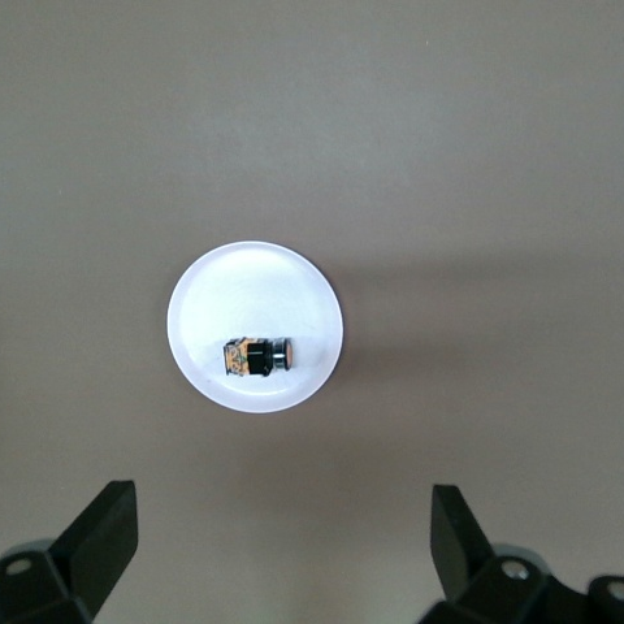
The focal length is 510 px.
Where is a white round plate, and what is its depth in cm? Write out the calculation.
Position in the image: (250, 289)
Opposite edges: (168, 327), (342, 327)
Apparent span = 342 - 168 = 174 px
True span: about 18.6 cm
Depth = focal length * true span / apparent span = 510 * 18.6 / 174 = 54.5 cm
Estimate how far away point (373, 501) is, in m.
0.578
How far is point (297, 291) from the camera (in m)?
0.524
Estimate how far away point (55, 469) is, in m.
0.599
